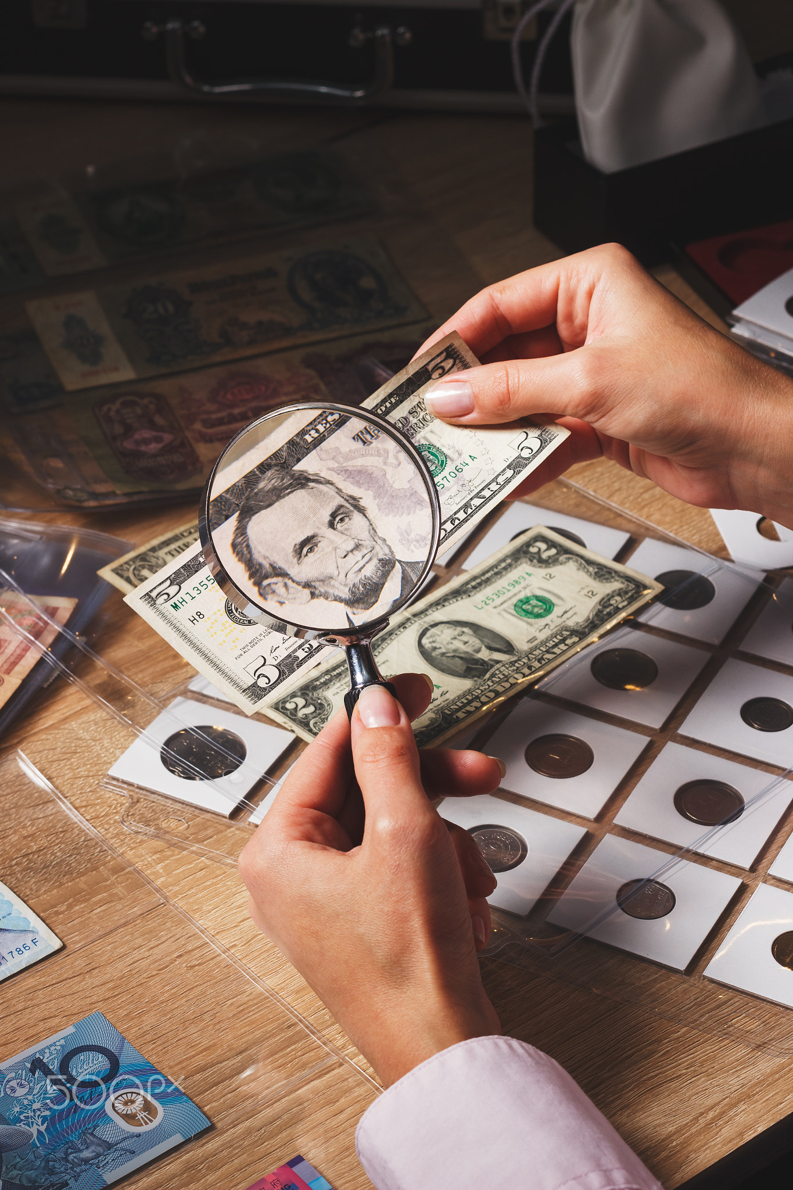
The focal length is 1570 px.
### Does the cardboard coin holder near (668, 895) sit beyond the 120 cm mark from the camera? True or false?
false

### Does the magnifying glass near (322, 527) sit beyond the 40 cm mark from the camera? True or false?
true

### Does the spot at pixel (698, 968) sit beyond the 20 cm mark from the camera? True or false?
true

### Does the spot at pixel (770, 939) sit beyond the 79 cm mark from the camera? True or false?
false

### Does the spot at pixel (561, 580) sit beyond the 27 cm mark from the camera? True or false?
true

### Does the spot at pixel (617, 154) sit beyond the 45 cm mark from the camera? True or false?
true

